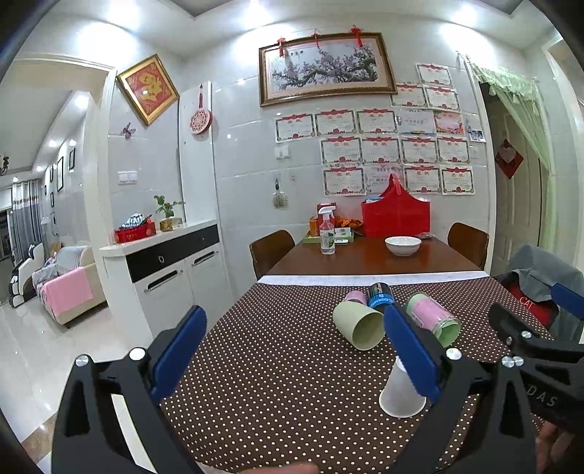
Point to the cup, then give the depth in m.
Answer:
(400, 394), 0.217 m

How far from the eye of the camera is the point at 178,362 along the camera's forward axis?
0.075m

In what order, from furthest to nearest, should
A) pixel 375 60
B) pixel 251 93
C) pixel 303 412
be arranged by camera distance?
pixel 251 93, pixel 375 60, pixel 303 412

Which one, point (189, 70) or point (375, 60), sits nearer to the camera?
point (375, 60)

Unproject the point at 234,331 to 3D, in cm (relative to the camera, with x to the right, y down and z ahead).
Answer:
(-13.7, 20.1, 48.0)

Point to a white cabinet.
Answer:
(175,270)

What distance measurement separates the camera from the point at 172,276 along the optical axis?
1199mm

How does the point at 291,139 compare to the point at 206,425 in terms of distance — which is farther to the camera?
the point at 291,139

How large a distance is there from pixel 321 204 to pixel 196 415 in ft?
4.591

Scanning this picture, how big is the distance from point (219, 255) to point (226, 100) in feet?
4.121

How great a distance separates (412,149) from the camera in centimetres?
124.3

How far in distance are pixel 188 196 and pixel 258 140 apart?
76.1 centimetres

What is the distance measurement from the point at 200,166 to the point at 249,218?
60.4 centimetres

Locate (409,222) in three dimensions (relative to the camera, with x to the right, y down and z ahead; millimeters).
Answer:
(675, -128, 1187)

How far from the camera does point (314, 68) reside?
123.8cm

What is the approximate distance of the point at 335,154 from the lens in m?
1.389

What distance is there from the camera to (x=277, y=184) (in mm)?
1539

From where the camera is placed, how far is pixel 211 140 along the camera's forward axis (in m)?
1.553

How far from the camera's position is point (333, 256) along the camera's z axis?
39.15 inches
